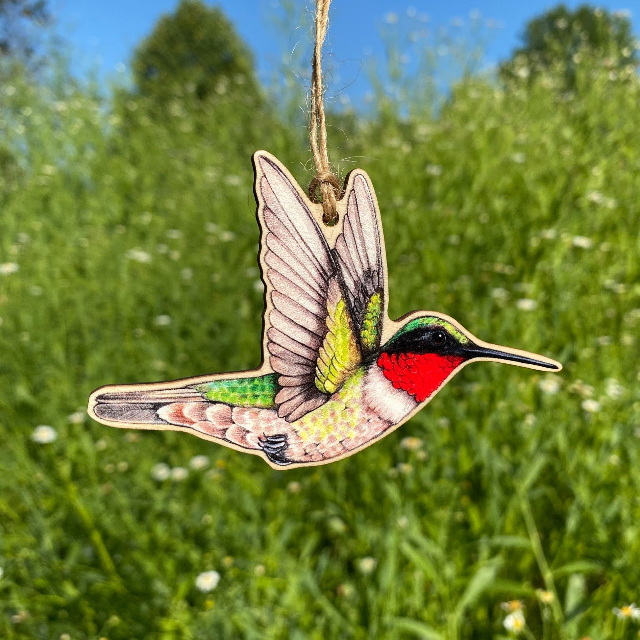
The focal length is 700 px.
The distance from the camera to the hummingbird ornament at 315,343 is 14.2 cm.
